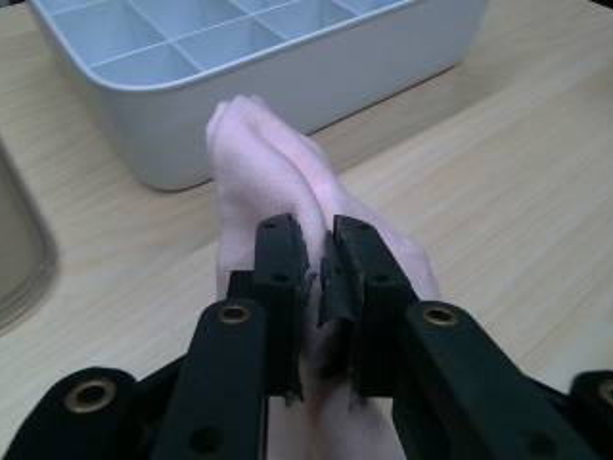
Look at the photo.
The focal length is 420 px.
Which of these two is further from the camera: the white compartment tray near (274, 71), the pink cloth near (284, 183)?
A: the white compartment tray
B: the pink cloth
A
Which of these two is further from the camera: the surface at (341, 142), the surface at (131, 160)?
A: the surface at (341, 142)
B: the surface at (131, 160)
A
Which of these two is further from the camera: the surface at (454, 138), the surface at (152, 123)?
A: the surface at (152, 123)
B: the surface at (454, 138)
B
Which of these two is further from the camera: the surface at (190, 294), the surface at (324, 75)?
A: the surface at (190, 294)
B: the surface at (324, 75)
B
How far does the surface at (529, 167) lie from the point of view of this shot?
A: 19.3 inches
B: 11.3 inches
B
Based on this photo, what's the distance between the surface at (152, 123) and the surface at (341, 142)?
A: 5.3 inches
B: 2.7 inches
A
